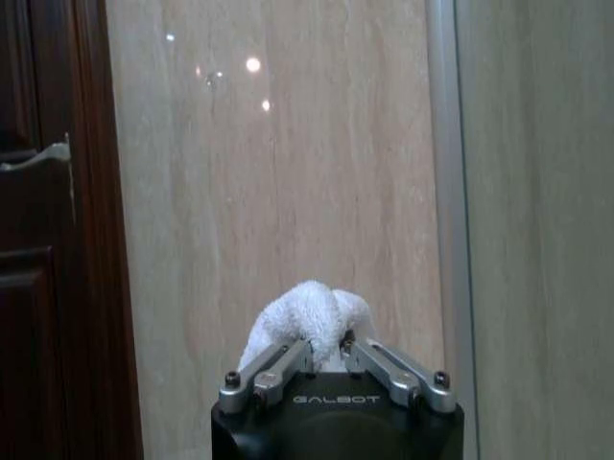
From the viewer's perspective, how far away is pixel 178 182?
489 mm

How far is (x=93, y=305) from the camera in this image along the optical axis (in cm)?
47.2

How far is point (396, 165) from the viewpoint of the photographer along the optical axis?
50.5 cm

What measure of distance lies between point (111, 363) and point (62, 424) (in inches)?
9.25

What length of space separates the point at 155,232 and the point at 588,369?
739 millimetres

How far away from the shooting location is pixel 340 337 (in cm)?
17.2

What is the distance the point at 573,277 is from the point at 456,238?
0.233 metres

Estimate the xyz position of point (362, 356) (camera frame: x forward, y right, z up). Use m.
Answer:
(0.157, 0.026, -0.045)

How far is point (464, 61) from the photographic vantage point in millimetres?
474

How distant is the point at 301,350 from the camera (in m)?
0.158

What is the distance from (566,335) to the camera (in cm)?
52.8

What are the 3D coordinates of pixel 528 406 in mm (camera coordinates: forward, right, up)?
(527, 368, -218)

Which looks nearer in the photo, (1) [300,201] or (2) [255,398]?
(2) [255,398]

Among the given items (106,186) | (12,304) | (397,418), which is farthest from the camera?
(12,304)

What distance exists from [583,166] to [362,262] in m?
0.393

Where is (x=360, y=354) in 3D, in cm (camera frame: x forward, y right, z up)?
(15.8, 2.5, -4.5)

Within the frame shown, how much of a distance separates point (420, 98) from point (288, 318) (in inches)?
16.74

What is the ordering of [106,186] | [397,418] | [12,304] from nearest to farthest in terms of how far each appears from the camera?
[397,418] → [106,186] → [12,304]

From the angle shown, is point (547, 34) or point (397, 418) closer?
point (397, 418)

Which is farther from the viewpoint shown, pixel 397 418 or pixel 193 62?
pixel 193 62

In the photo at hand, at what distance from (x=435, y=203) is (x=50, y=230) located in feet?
2.261

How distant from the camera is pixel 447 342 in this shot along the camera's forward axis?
499 millimetres

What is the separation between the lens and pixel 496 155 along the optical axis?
1.652ft
